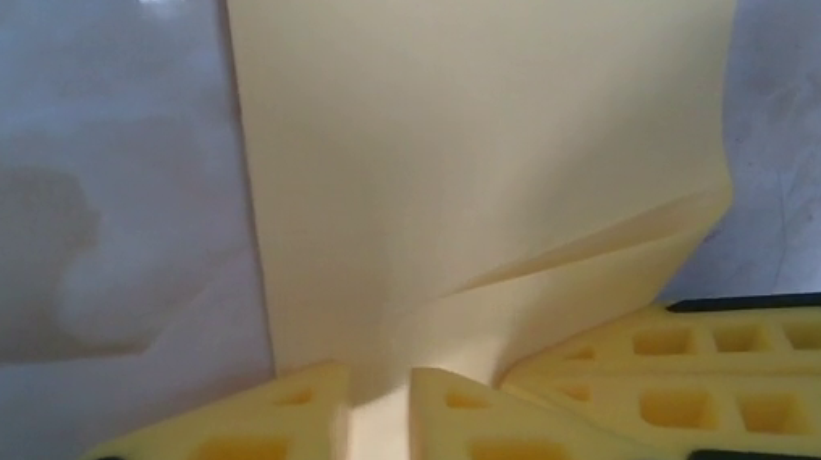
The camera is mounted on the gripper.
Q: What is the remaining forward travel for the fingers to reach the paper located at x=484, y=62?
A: around 19mm
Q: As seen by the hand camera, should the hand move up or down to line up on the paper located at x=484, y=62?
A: up
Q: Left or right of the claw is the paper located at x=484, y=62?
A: right
